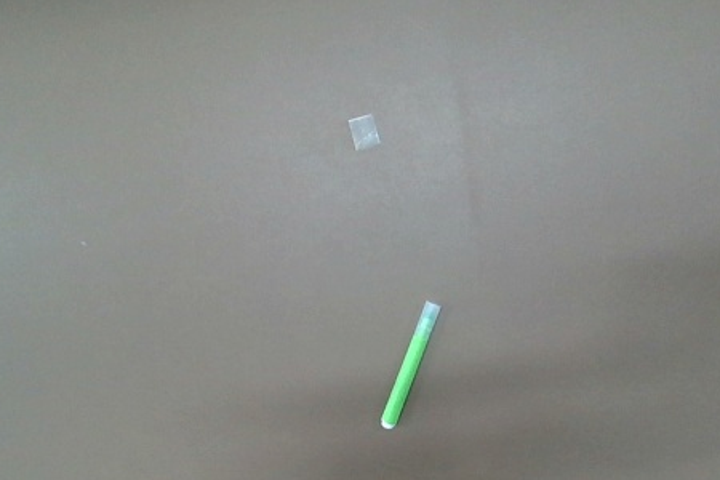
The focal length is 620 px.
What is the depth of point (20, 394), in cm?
64.7
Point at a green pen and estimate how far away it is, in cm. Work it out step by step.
Pixel: (410, 364)
Opposite edges: (386, 428), (433, 302)
Apparent size = sqrt((433 - 386)**2 + (428 - 302)**2) = 134 px
Physical size ~ 13.4 cm
Distance = focal length * physical size / apparent size = 620 * 13.4 / 134 = 62.0 cm
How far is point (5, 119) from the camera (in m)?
0.618
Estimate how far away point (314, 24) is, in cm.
59.0
